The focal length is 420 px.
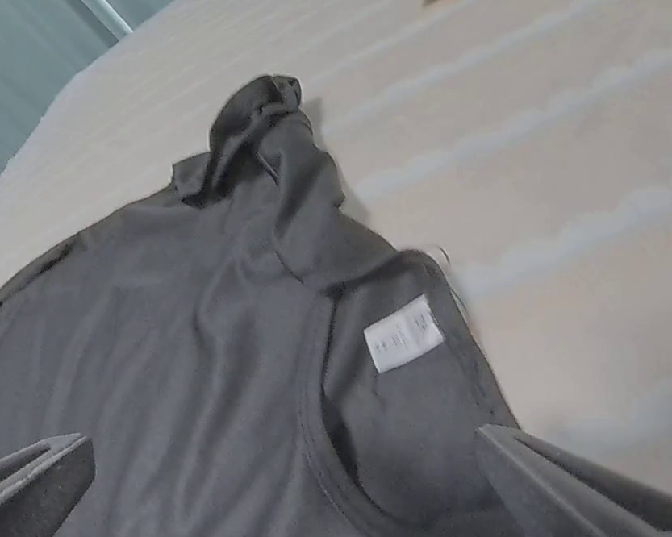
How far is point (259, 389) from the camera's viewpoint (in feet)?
0.65

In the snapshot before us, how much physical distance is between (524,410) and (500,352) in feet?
0.08

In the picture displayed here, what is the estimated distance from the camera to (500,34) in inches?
10.18

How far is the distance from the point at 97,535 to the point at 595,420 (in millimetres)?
245

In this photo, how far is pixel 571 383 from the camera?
14.5 cm

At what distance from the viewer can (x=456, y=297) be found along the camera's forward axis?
0.602 feet

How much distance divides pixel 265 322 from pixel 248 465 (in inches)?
2.83

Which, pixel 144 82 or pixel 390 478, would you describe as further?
pixel 144 82

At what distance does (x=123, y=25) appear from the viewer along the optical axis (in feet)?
4.24

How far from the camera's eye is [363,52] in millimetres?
326

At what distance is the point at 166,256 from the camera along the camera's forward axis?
29.0 cm

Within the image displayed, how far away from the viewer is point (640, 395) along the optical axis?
0.13 m

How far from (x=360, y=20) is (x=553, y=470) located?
1.299ft

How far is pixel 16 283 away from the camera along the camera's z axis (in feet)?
1.32

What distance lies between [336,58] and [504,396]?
30.6 cm

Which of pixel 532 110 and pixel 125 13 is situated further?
pixel 125 13

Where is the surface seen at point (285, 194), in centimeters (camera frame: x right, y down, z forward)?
(-2.9, -4.2, 23.4)

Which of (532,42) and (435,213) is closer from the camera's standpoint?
(435,213)

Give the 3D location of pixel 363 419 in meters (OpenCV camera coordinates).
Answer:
(0.012, 0.062, 0.170)

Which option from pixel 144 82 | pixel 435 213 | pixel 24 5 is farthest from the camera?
pixel 24 5

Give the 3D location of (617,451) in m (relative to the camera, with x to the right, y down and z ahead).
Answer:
(0.097, 0.062, 0.125)

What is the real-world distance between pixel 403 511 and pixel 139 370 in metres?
0.18

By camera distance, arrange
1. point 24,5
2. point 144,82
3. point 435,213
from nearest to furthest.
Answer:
1. point 435,213
2. point 144,82
3. point 24,5
